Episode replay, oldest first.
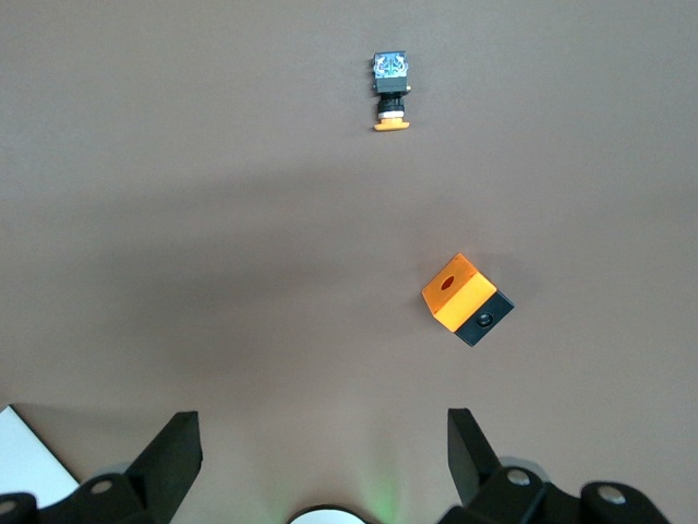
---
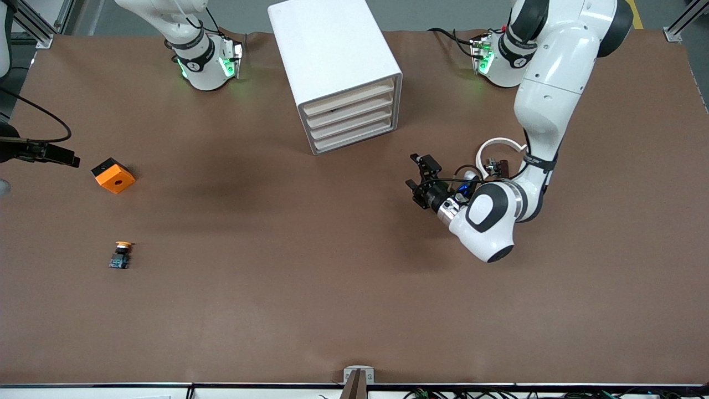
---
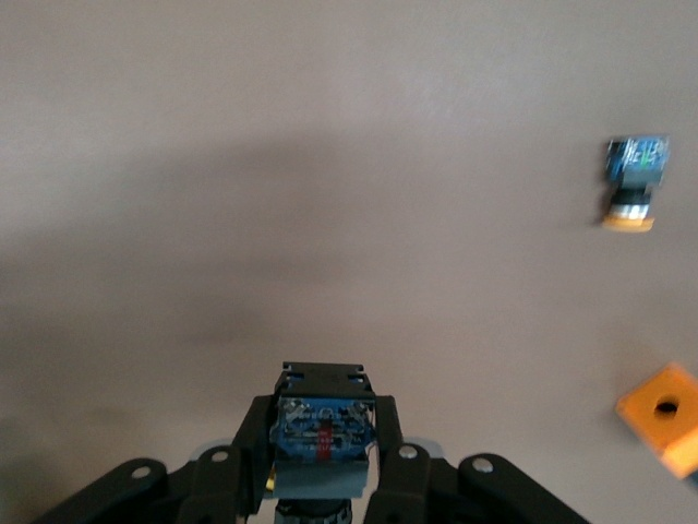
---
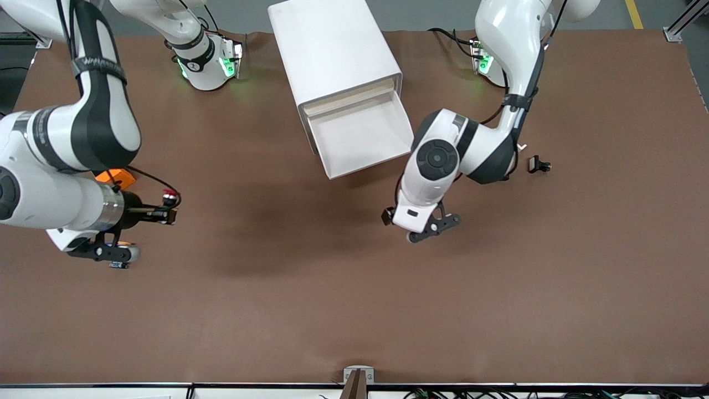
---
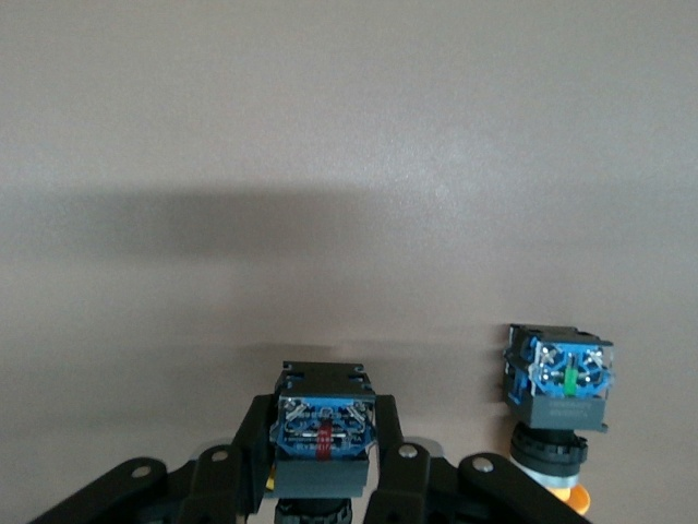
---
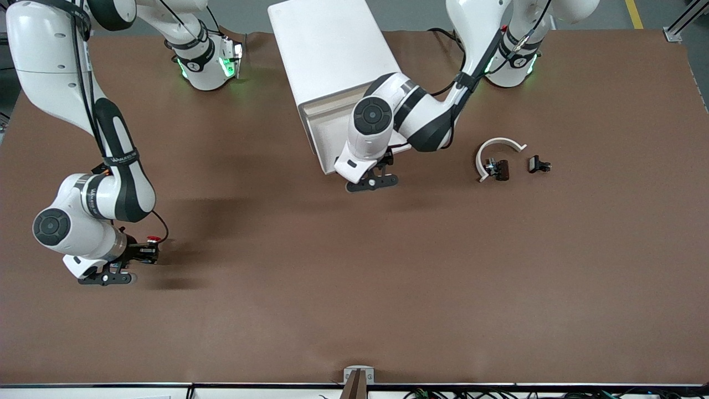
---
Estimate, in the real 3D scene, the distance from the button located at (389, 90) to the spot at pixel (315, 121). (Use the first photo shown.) Roughly 9.0 centimetres.
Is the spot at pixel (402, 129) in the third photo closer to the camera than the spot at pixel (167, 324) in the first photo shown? Yes.
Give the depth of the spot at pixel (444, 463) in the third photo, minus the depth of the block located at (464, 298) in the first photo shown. -35.3 centimetres.
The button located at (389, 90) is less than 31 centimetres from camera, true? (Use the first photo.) No.
